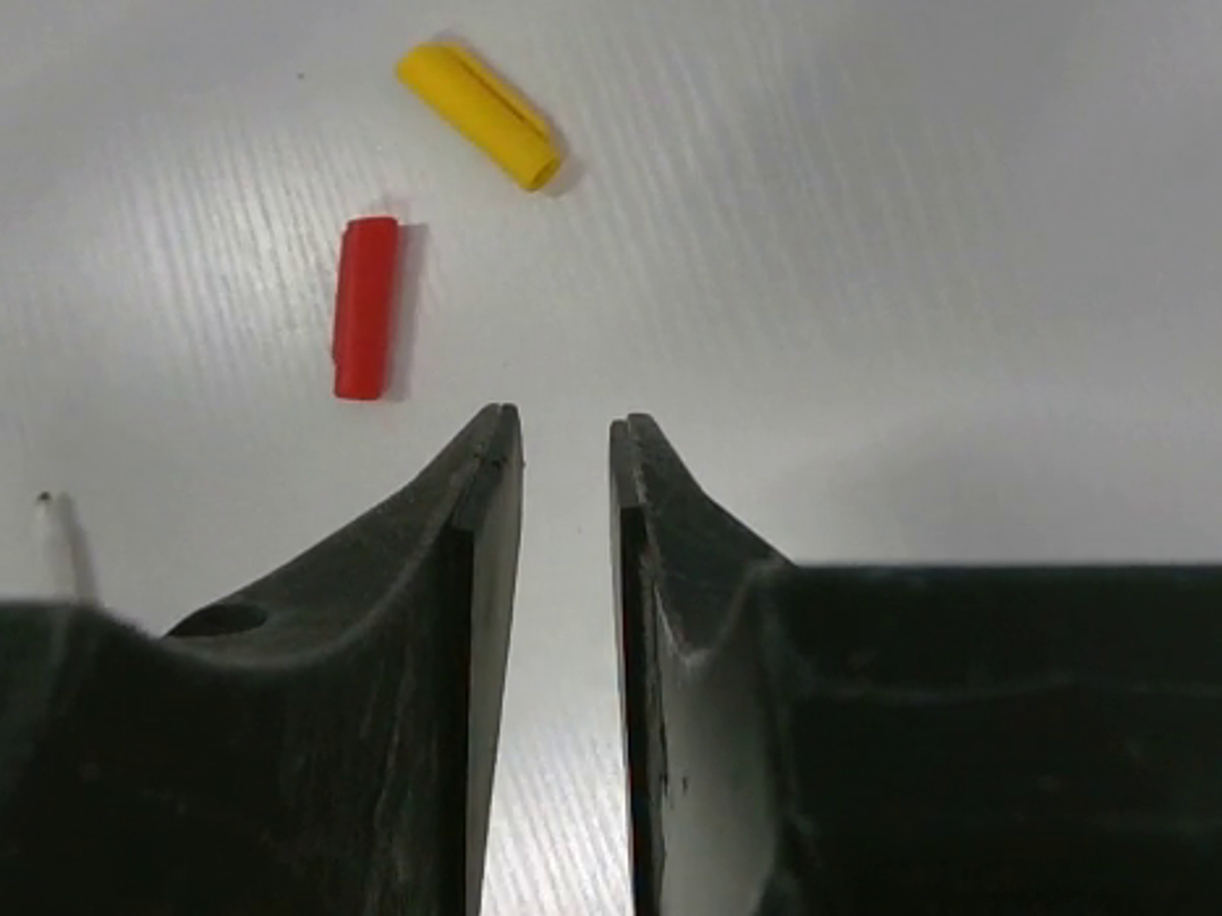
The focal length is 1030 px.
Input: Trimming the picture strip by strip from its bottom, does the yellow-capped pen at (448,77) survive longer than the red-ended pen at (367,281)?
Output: yes
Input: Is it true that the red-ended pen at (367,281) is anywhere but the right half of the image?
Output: yes
